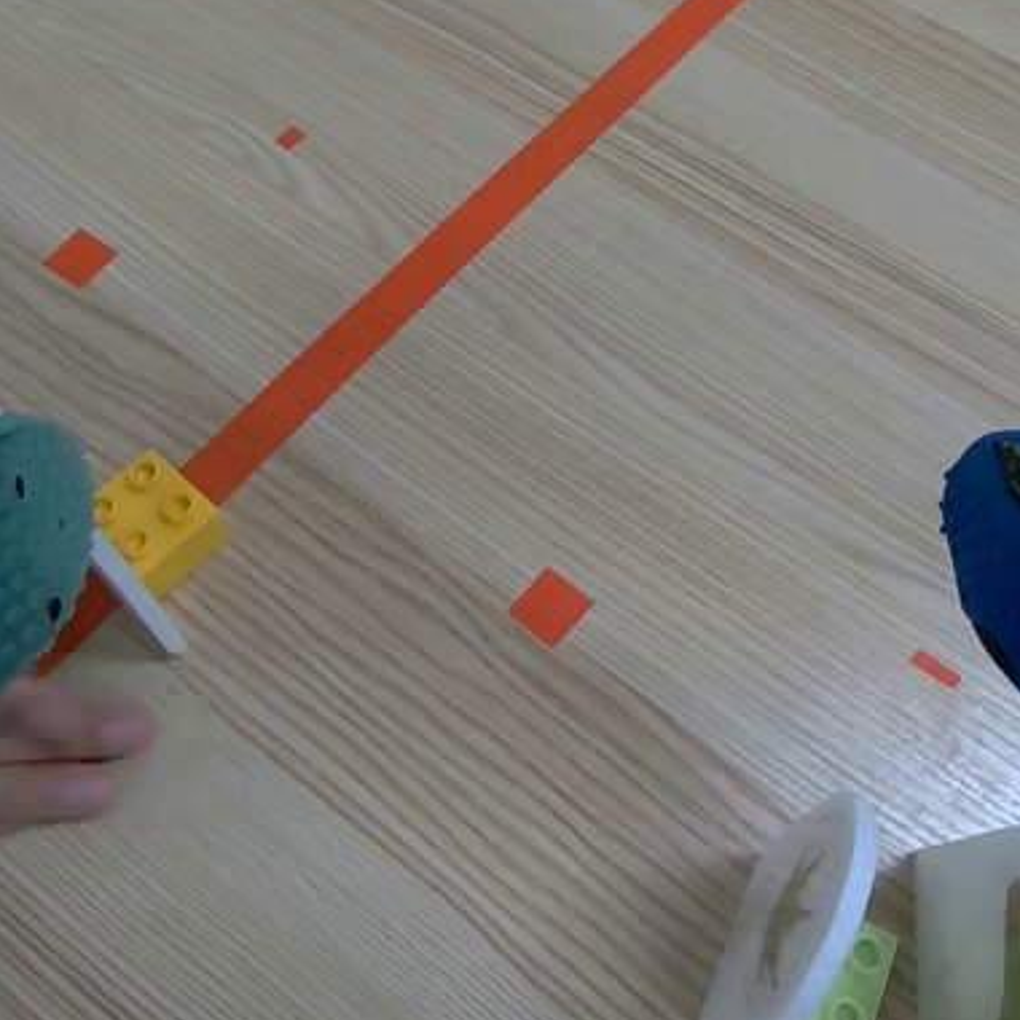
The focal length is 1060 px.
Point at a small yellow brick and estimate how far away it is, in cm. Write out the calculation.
Pixel: (157, 519)
Edges: (118, 476), (196, 565)
Apparent size = sqrt((196 - 118)^2 + (565 - 476)^2) = 118 px
Physical size ≈ 3.7 cm
Distance from the camera = focal length * physical size / apparent size = 1060 * 3.7 / 118 = 33.2 cm
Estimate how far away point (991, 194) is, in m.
0.422
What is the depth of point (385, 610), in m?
0.326
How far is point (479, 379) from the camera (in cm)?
36.7
